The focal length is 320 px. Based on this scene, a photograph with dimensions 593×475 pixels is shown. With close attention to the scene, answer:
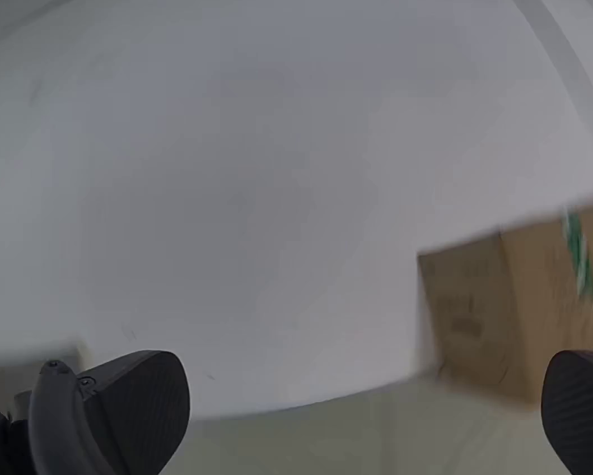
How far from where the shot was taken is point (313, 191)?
1.320m

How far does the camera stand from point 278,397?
117.9 cm

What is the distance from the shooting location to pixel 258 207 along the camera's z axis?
1310 millimetres

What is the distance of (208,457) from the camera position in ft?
2.575

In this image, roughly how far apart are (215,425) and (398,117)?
1.530 metres

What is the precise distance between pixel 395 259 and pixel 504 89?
3.989 feet

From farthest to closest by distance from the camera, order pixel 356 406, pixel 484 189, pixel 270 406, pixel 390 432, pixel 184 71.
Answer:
pixel 184 71 → pixel 484 189 → pixel 270 406 → pixel 356 406 → pixel 390 432

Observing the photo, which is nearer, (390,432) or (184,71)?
(390,432)

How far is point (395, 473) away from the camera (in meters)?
0.590

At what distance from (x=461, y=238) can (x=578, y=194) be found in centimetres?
88.4

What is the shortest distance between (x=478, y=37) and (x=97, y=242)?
2.379 meters

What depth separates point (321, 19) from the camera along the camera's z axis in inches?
58.30

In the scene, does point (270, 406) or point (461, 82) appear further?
point (461, 82)

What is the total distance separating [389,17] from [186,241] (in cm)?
161.8

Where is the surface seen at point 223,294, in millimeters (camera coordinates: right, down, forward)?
(-296, 229, 1253)

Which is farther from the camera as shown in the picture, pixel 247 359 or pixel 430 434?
pixel 247 359

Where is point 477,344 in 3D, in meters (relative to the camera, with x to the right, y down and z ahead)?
(0.558, 0.359, 0.865)

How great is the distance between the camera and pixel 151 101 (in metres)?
1.408

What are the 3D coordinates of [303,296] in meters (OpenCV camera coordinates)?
(0.025, 0.233, 1.251)

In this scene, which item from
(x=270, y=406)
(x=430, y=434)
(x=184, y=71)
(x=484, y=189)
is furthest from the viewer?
(x=184, y=71)

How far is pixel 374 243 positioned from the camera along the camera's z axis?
128.1 cm

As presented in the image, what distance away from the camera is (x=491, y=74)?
1.423 metres

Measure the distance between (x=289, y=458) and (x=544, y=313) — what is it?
0.785m
